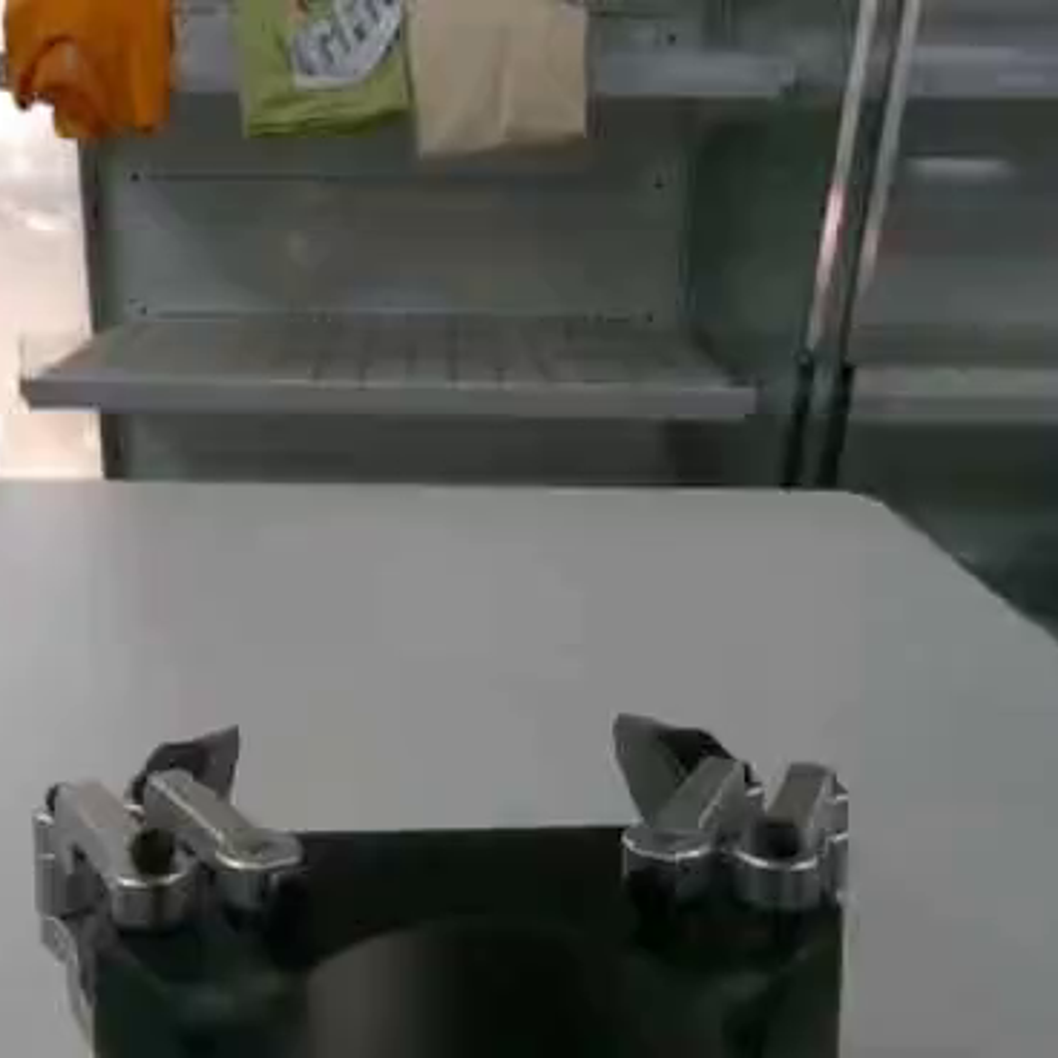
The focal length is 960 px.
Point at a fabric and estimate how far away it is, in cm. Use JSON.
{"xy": [498, 50], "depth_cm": 102.7}
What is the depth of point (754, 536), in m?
0.574
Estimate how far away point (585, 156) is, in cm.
140.5
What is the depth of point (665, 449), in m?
1.531
